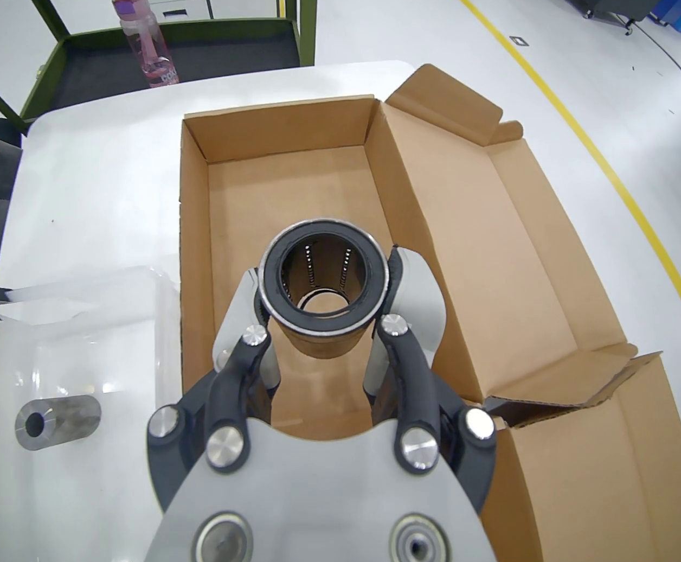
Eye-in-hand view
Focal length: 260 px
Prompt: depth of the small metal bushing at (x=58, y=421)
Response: 178 mm

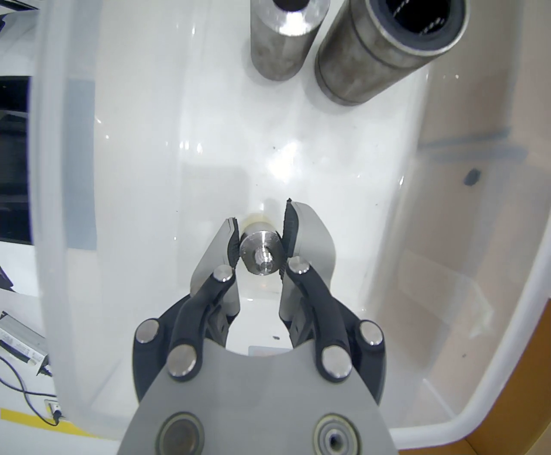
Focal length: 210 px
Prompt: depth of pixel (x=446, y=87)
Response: 127 mm

